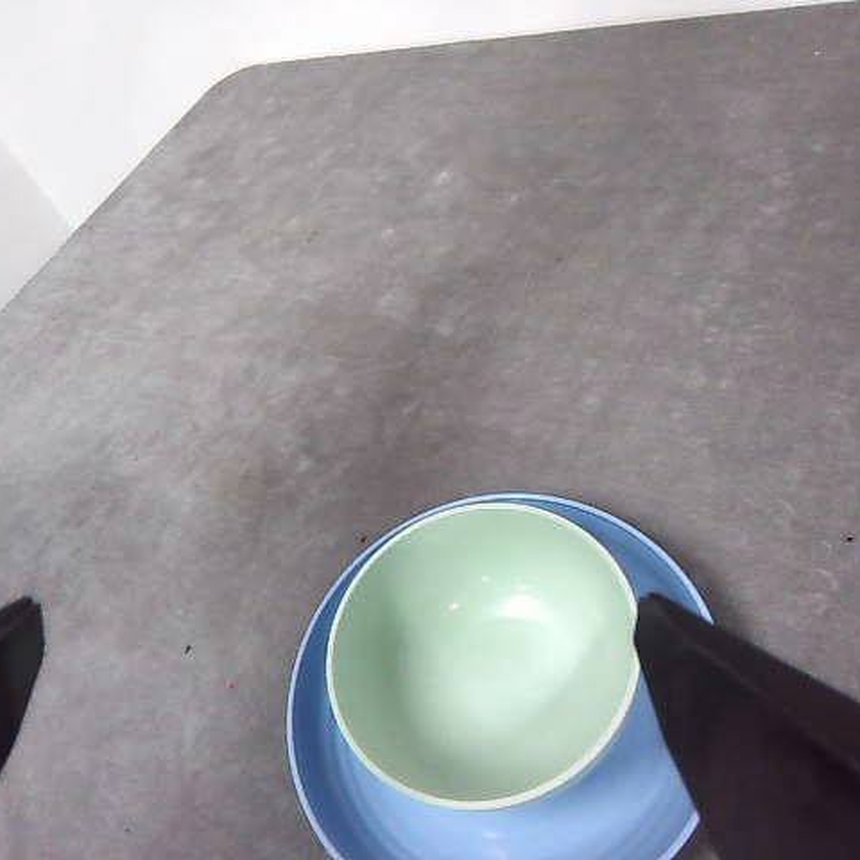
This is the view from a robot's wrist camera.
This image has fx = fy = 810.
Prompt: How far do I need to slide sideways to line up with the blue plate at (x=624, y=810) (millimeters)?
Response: right: 117 mm

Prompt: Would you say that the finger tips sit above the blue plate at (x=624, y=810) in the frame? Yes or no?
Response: yes

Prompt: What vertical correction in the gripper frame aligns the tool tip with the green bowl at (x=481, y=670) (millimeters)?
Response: down: 178 mm

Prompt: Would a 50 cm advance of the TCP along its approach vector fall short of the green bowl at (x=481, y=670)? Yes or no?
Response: no

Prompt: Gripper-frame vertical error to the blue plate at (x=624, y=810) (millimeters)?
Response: down: 196 mm

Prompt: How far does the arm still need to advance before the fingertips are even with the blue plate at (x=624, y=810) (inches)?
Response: 5.9 in

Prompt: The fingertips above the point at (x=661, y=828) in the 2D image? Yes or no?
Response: yes

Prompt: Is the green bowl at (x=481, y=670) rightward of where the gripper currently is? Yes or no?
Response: yes

